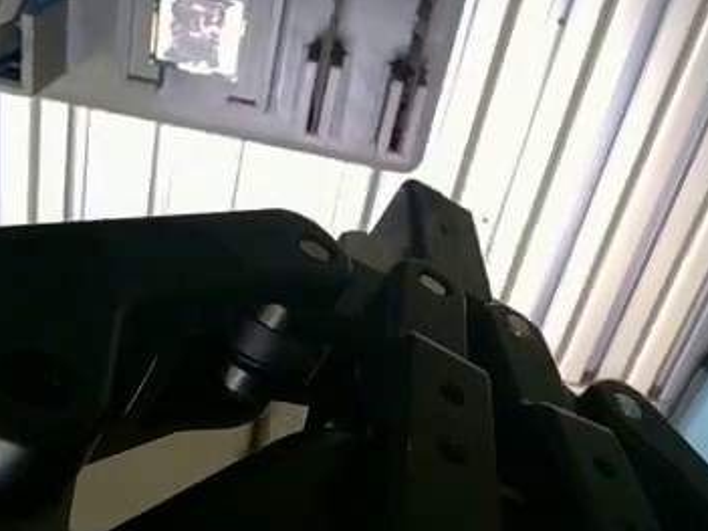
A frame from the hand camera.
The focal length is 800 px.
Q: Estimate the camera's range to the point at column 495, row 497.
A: 3.1 inches
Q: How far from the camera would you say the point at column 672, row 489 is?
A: 4.0 inches
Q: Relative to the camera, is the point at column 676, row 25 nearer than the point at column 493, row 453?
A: No
